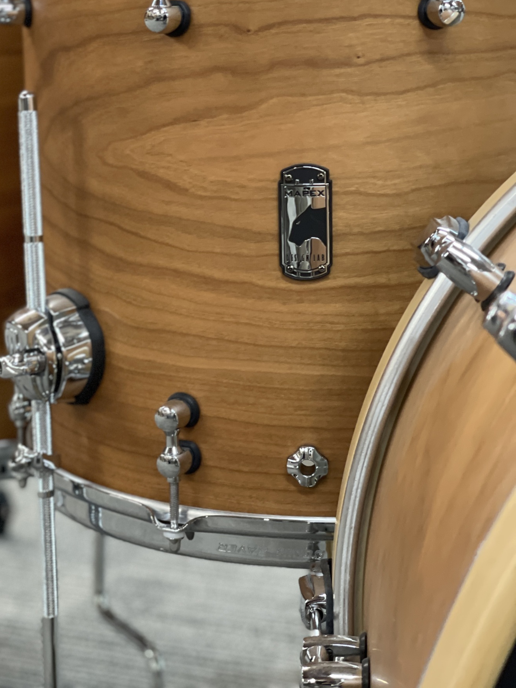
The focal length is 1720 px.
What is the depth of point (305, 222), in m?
0.891
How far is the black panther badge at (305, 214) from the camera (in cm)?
89.3
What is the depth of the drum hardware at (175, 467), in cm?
92.8
